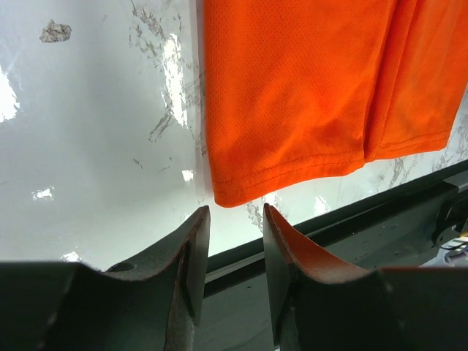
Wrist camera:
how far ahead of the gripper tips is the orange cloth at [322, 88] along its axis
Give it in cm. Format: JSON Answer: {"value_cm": 7}
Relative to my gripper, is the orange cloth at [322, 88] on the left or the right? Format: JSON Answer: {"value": "right"}
